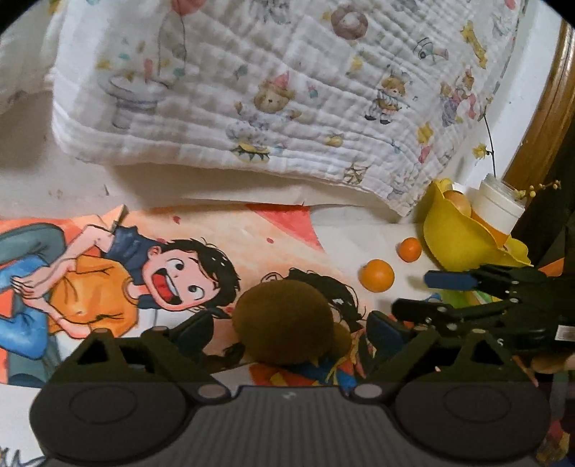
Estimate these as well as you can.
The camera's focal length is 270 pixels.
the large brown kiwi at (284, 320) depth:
15.8 centimetres
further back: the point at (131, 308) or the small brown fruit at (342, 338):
the small brown fruit at (342, 338)
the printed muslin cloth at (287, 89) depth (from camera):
17.6 centimetres
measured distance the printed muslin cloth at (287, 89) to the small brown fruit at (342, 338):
19.1 centimetres
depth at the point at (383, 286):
26.3 centimetres
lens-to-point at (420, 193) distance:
35.7 centimetres
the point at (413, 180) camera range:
31.7 centimetres
